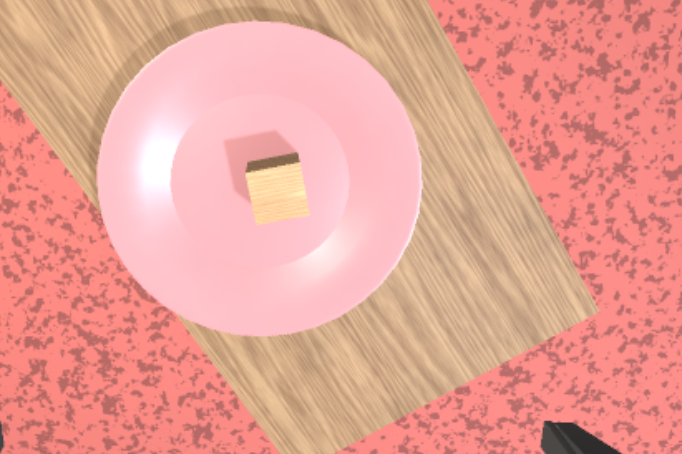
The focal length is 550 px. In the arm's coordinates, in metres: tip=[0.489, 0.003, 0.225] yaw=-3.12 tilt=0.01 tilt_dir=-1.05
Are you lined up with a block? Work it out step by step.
Block: pixel (276, 188)
Going straight down, the gripper lands at: (274, 151)
Gap right in the image ≈ 0.001 m
Gap up in the image ≈ -0.018 m
Image right, in the arm's axes = (cos(yaw), sin(yaw)) = (cos(-3.12), sin(-3.12)) = (-1.000, -0.022)
Image up, in the arm's axes = (-sin(yaw), cos(yaw)) = (0.022, -1.000)
Move = gap right × image right + gap up × image up = 0.001 × (-1.000, -0.022) + (-0.018) × (0.022, -1.000) = (-0.001, 0.018) m
New position = tip + move = (0.489, 0.003) + (-0.001, 0.018) = (0.488, 0.021) m
Distance to move = √((-0.001)² + 0.018²) = 0.018 m
Lined up (within 0.02 m)? 0.018 < 0.02, so yes
